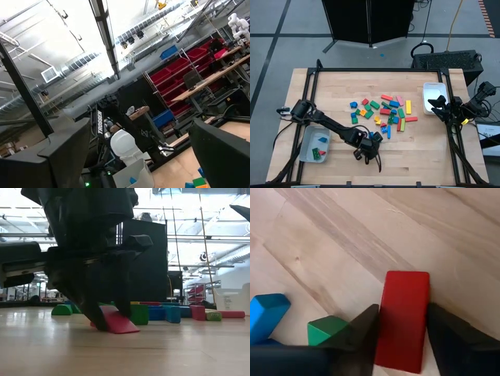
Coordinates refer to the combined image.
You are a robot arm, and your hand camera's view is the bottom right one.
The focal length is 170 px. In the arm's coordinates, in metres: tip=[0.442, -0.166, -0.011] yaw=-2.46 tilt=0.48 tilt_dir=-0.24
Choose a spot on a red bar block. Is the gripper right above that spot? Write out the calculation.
Red bar block: pixel (402, 318)
Going straight down, the gripper lands at: (403, 313)
Offset right in the image ≈ 0.004 m
Offset up in the image ≈ 0.000 m
Image right, in the arm's axes = (cos(yaw), sin(yaw)) = (cos(-2.46), sin(-2.46)) = (-0.777, -0.630)
Image up, in the arm's axes = (-sin(yaw), cos(yaw)) = (0.630, -0.777)
Move = offset right × image right + offset up × image up = 0.004 × (-0.777, -0.630) + 0.000 × (0.630, -0.777) = (-0.003, -0.003) m
Goal = tip + move = (0.442, -0.166) + (-0.003, -0.003) = (0.439, -0.169) m
Distance to move = √((-0.003)² + (-0.003)²) = 0.004 m
Lined up (within 0.02 m)? 0.004 < 0.02, so yes
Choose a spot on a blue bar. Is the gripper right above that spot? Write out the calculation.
Blue bar: pixel (256, 318)
Going straight down, the gripper lands at: (403, 313)
Offset right in the image ≈ -0.094 m
Offset up in the image ≈ -0.003 m
Image right, in the arm's axes = (cos(yaw), sin(yaw)) = (cos(-2.46), sin(-2.46)) = (-0.777, -0.630)
Image up, in the arm's axes = (-sin(yaw), cos(yaw)) = (0.630, -0.777)
Move = offset right × image right + offset up × image up = -0.094 × (-0.777, -0.630) + (-0.003) × (0.630, -0.777) = (0.071, 0.062) m
Goal = tip + move = (0.442, -0.166) + (0.071, 0.062) = (0.513, -0.104) m
Distance to move = √(0.071² + 0.062²) = 0.094 m
Lined up (within 0.02 m)? 0.094 ≥ 0.02, so no
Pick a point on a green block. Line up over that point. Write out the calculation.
Green block: pixel (327, 330)
Going straight down, the gripper lands at: (403, 313)
Offset right in the image ≈ -0.038 m
Offset up in the image ≈ -0.007 m
Image right, in the arm's axes = (cos(yaw), sin(yaw)) = (cos(-2.46), sin(-2.46)) = (-0.777, -0.630)
Image up, in the arm's axes = (-sin(yaw), cos(yaw)) = (0.630, -0.777)
Move = offset right × image right + offset up × image up = -0.038 × (-0.777, -0.630) + (-0.007) × (0.630, -0.777) = (0.025, 0.029) m
Goal = tip + move = (0.442, -0.166) + (0.025, 0.029) = (0.467, -0.137) m
Distance to move = √(0.025² + 0.029²) = 0.038 m
Lined up before the move (within 0.02 m)? 0.038 ≥ 0.02, so no
